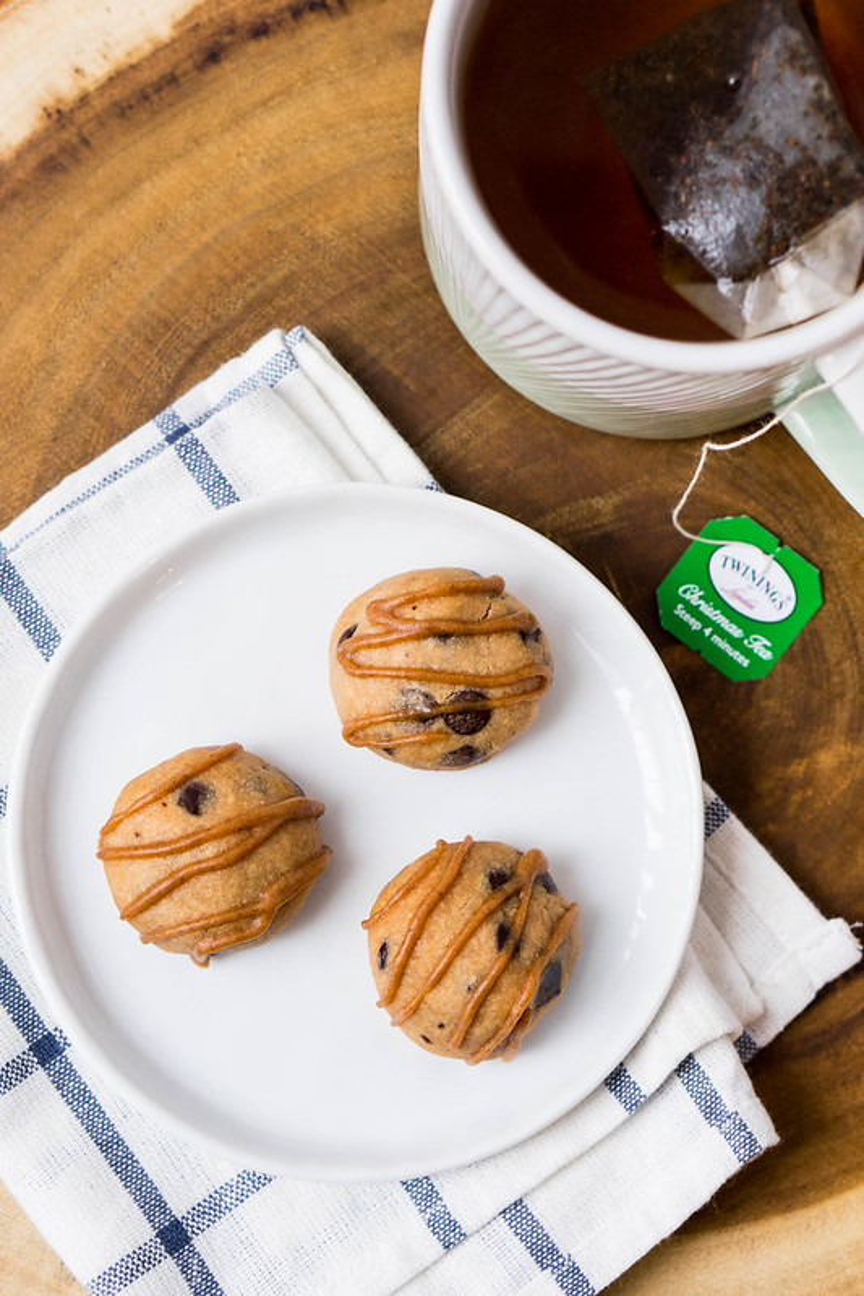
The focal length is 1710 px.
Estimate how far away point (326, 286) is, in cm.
35.8
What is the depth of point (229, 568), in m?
0.349
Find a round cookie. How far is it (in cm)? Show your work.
Pixel: (211, 850)
Endpoints: (109, 884), (323, 811)
Size in pixels = sqrt((323 - 109)**2 + (884 - 811)**2) = 226 px
Real size ~ 4.3 cm
Depth = focal length * real size / size in pixels = 1710 * 4.3 / 226 = 32.5 cm
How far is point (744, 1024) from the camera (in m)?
0.351
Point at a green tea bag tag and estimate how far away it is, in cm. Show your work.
Pixel: (739, 597)
Endpoints: (660, 609), (821, 586)
Size in pixels = sqrt((821 - 660)**2 + (609 - 586)**2) = 163 px
Real size ~ 3.4 cm
Depth = focal length * real size / size in pixels = 1710 * 3.4 / 163 = 35.7 cm
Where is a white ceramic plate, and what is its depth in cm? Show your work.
Pixel: (312, 982)
Endpoints: (350, 485), (350, 1176)
Size in pixels = 1176 - 485 = 691 px
Real size ~ 14.0 cm
Depth = focal length * real size / size in pixels = 1710 * 14.0 / 691 = 34.6 cm
